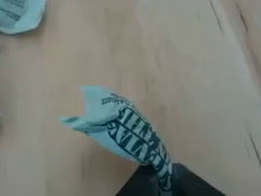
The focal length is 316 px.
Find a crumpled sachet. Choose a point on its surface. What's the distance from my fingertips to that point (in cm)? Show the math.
Where the fingertips would meet: at (164, 177), depth ≈ 11.0 cm
Crumpled sachet: at (123, 129), depth ≈ 9.8 cm
Forward = object depth - fingertip depth = 9.8 - 11.0 = -1.2 cm
Right of the fingertips ≈ -1.4 cm
Down from the fingertips ≈ -1.7 cm
Total distance = sqrt(forward^2 + right^2 + down^2) = sqrt((-1.2)^2 + (-1.4)^2 + (-1.7)^2) = 2.5 cm
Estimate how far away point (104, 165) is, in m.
0.113
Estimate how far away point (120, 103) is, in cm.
10.0
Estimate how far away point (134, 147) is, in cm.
9.9
